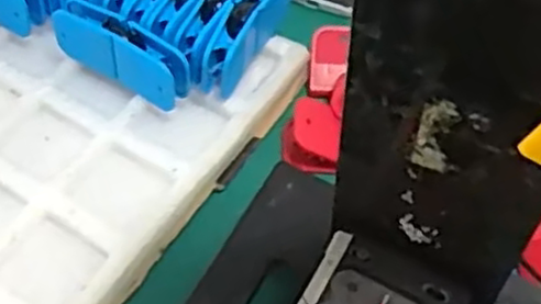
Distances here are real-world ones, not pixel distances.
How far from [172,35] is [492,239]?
268 millimetres

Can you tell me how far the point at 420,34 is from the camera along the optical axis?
0.277 m

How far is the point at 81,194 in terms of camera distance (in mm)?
493

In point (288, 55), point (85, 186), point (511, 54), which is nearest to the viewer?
point (511, 54)

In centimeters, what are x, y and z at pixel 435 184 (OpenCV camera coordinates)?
(7.2, 1.4, 35.1)

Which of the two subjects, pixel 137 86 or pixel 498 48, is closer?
pixel 498 48

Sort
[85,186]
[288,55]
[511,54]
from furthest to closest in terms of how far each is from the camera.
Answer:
[288,55] > [85,186] > [511,54]

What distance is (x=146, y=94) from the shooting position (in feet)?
1.760

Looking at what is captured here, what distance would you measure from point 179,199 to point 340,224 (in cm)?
11.9

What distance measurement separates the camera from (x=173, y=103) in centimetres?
52.6

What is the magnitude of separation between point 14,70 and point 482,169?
367 mm

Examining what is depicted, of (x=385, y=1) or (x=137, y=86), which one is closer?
(x=385, y=1)

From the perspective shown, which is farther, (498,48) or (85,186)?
(85,186)

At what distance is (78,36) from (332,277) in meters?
0.260

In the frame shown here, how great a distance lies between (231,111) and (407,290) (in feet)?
0.618

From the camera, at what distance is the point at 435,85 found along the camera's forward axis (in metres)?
0.296

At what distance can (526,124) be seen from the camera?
28.6 centimetres

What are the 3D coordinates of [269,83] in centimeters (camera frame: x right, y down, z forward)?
(-0.1, -5.0, 56.1)

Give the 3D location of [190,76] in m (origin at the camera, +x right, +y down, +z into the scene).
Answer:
(-0.056, -0.054, 0.537)

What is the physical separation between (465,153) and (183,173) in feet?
0.743

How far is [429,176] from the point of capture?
348 mm

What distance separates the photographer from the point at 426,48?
0.923ft

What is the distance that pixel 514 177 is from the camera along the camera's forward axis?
315 millimetres
